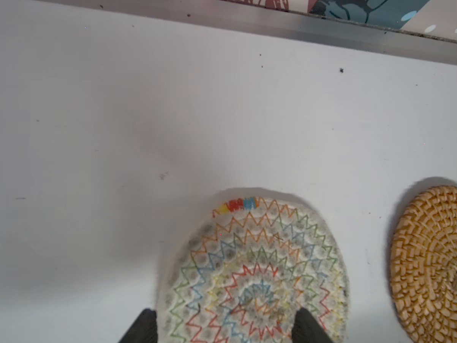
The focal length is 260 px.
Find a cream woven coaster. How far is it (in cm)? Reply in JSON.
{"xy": [254, 287], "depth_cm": 13.3}
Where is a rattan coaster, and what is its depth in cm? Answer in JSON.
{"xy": [450, 275], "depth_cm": 17.0}
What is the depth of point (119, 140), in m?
0.129
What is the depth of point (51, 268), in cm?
11.4
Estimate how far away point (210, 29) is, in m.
0.150
